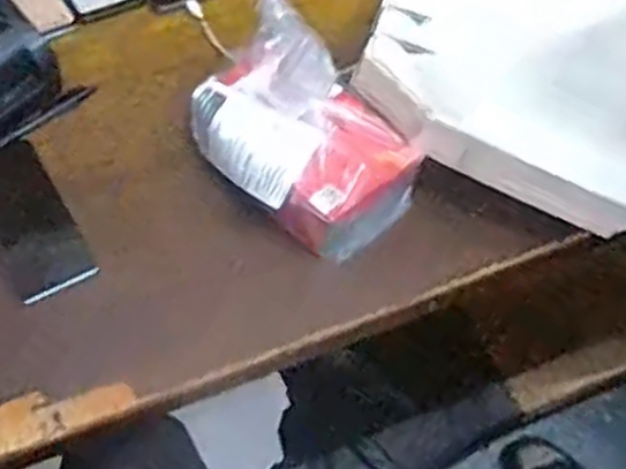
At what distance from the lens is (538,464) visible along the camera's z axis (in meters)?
1.436

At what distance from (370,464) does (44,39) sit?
874 millimetres

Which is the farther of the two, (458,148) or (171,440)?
(458,148)

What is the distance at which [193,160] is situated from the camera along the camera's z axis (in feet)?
2.300

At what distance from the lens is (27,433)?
1.896 ft

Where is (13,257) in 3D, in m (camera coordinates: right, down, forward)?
(-0.255, 0.021, 0.641)

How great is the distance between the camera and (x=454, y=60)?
2.567 ft

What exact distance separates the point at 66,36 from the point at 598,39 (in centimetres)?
52.2

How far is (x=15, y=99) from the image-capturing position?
0.702 m

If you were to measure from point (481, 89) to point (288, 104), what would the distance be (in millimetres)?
193

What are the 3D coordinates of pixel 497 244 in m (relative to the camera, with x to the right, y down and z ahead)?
(0.179, 0.008, 0.866)

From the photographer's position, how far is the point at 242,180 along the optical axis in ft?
2.192

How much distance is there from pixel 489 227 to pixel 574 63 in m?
0.178

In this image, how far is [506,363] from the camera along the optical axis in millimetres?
1363

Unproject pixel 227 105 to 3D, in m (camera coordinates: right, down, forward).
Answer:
(-0.074, -0.113, 0.682)

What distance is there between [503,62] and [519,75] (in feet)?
0.064

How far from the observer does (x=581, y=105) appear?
772 mm

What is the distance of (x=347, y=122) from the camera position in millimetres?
685
